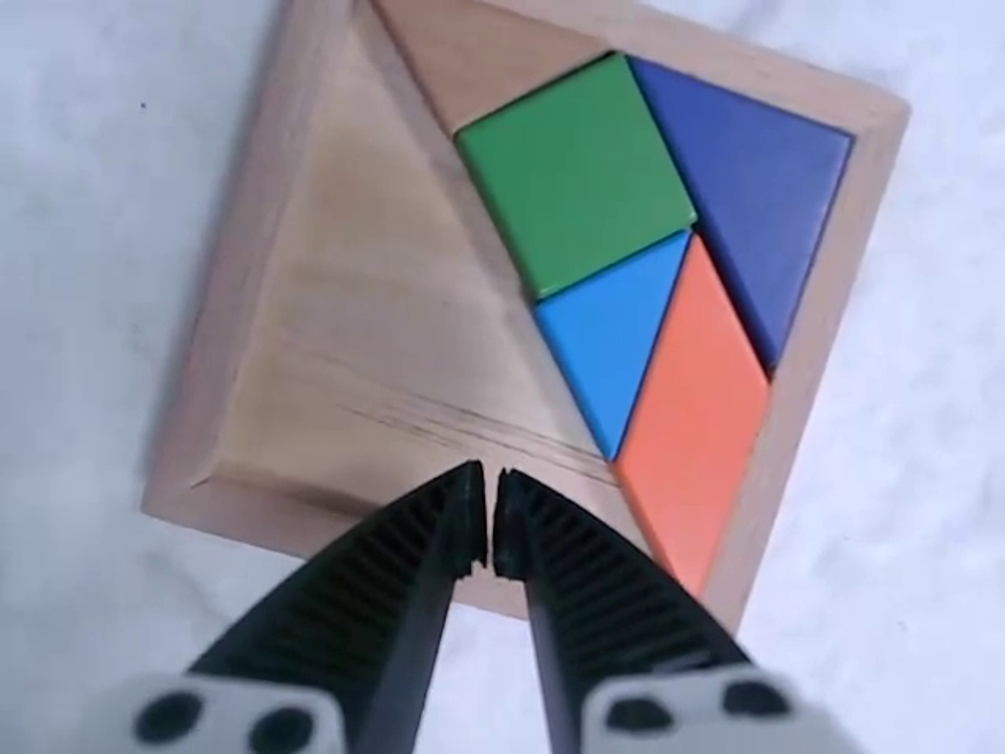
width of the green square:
3.5 cm
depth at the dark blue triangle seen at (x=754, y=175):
13.6 cm
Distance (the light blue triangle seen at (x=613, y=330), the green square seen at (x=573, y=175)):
3.0 cm
